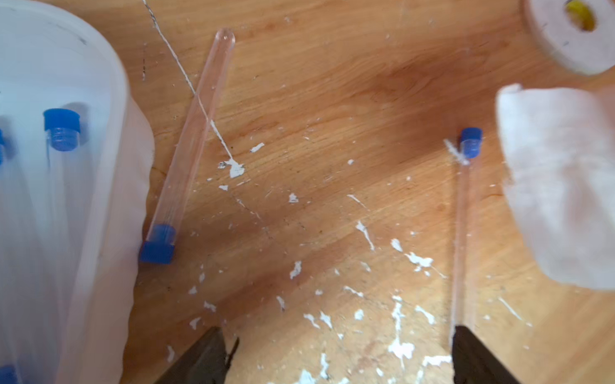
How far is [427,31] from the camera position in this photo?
24.8 centimetres

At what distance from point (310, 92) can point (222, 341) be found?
0.571 feet

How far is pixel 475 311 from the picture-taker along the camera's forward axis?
0.623 feet

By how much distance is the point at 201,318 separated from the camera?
176 millimetres

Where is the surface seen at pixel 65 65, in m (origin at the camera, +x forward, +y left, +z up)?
(0.174, 0.135, 0.067)

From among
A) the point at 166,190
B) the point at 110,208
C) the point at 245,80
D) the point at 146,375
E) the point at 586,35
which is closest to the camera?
the point at 110,208

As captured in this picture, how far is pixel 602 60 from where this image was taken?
253 millimetres

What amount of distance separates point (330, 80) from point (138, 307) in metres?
0.193

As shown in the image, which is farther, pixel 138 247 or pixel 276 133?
pixel 276 133

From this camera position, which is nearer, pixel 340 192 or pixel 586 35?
pixel 340 192

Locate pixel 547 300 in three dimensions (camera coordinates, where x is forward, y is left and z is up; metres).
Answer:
(0.196, -0.185, -0.078)

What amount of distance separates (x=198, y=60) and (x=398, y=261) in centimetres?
20.3

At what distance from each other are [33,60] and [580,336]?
39.7 centimetres

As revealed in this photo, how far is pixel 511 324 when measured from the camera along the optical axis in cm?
19.0

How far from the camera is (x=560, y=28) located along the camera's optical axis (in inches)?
10.14

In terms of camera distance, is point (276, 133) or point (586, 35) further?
point (586, 35)

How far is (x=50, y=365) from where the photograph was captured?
0.162 meters

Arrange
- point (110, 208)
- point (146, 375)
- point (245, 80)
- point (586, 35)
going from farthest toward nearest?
point (586, 35) > point (245, 80) > point (146, 375) > point (110, 208)

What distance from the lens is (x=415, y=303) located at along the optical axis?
0.617 ft

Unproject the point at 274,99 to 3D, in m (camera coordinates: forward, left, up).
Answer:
(0.216, 0.024, 0.066)

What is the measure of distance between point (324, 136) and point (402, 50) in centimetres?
11.0

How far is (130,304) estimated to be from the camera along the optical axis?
17.3 centimetres

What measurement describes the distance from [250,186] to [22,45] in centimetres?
13.4
